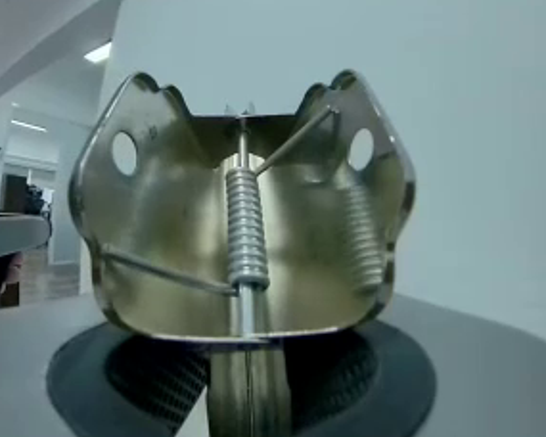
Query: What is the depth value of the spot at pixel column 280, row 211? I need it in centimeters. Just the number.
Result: 11.5
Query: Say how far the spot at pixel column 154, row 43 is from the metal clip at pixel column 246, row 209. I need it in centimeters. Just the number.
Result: 106.7
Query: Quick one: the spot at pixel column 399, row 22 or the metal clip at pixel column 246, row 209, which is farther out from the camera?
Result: spot at pixel column 399, row 22
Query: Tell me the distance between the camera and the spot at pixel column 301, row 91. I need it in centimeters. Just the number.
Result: 63.6
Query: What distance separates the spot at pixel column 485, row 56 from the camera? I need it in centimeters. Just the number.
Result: 46.2
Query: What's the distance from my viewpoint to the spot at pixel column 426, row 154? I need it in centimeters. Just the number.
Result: 53.5
